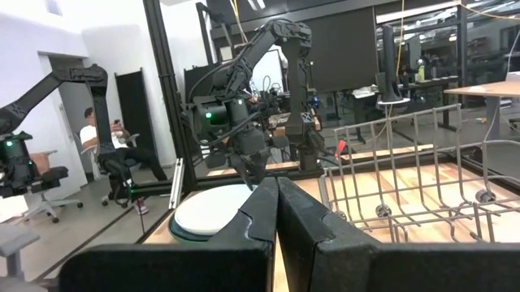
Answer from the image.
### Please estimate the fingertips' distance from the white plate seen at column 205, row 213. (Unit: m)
0.435

